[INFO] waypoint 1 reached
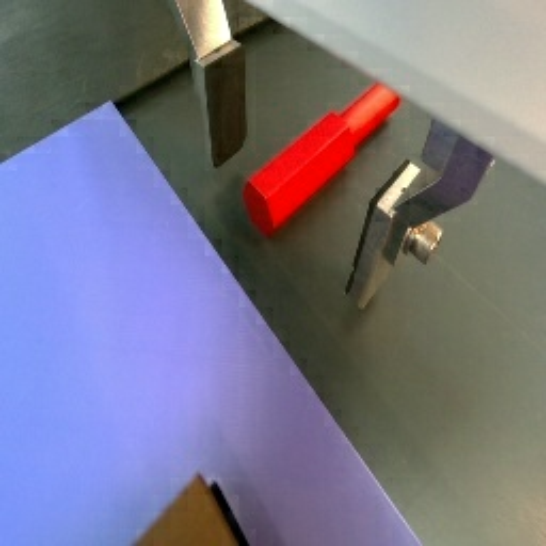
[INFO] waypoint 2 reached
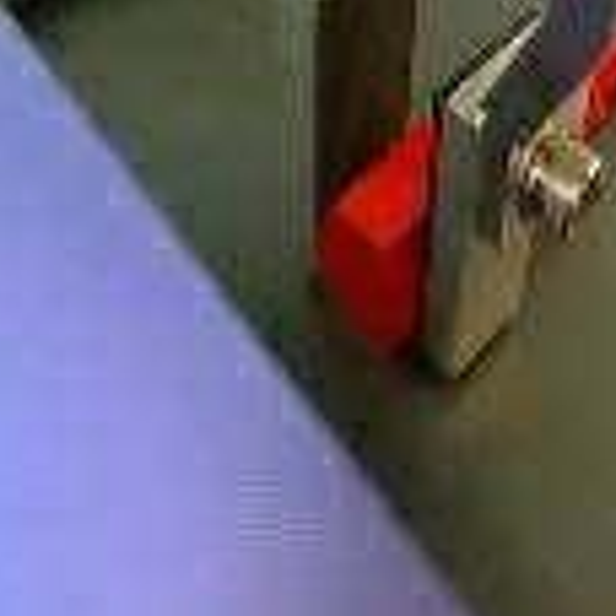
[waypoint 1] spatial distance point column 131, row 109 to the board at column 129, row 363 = 167 millimetres
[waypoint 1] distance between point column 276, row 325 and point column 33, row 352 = 84 millimetres
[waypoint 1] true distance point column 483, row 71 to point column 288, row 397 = 56 millimetres
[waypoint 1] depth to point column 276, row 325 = 136 millimetres
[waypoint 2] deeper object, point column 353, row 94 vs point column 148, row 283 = Point column 353, row 94
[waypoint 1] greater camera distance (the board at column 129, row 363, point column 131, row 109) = Point column 131, row 109
